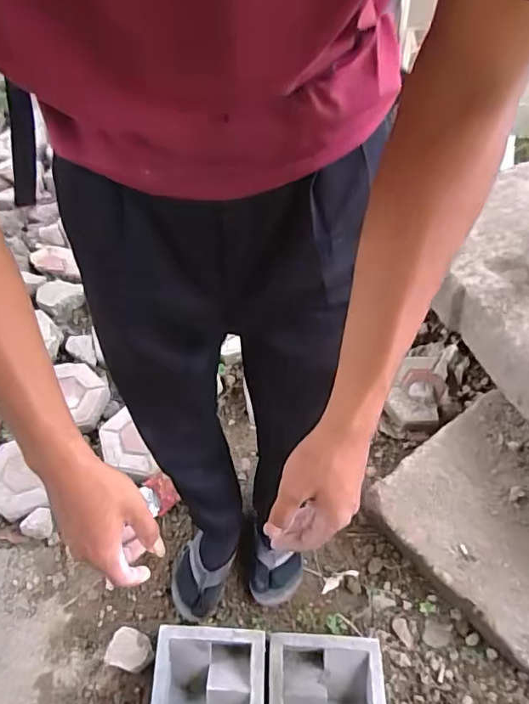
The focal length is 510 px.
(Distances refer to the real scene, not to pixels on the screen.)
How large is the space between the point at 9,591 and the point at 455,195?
1.12 meters

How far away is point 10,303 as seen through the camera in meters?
0.38

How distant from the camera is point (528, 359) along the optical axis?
3.595ft

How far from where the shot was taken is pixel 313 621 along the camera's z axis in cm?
100.7

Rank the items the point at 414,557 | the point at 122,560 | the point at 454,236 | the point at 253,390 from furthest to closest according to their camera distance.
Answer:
1. the point at 414,557
2. the point at 253,390
3. the point at 122,560
4. the point at 454,236

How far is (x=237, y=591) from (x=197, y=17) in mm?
1025

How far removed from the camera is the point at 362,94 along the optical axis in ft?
1.53

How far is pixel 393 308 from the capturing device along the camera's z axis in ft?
1.30

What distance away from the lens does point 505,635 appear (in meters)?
0.92

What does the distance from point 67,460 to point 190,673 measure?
2.346 feet

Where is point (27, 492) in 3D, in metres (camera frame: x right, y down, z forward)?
(-0.555, 0.328, 1.108)

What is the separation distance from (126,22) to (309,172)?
27.1 centimetres

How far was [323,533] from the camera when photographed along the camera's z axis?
0.44 m

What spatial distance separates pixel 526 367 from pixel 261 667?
78.2cm

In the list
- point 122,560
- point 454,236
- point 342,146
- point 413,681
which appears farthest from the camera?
point 413,681

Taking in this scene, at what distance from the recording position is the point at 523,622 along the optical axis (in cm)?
92.8

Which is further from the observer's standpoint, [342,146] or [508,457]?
[508,457]

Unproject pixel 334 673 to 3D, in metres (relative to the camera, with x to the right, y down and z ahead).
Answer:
(0.124, 0.583, 0.880)

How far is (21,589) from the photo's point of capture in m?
1.01

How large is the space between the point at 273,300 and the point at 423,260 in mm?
216

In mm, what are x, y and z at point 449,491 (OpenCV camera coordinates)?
(374, 294, 1080)

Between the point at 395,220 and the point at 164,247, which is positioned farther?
the point at 164,247

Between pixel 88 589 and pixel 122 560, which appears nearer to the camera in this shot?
pixel 122 560
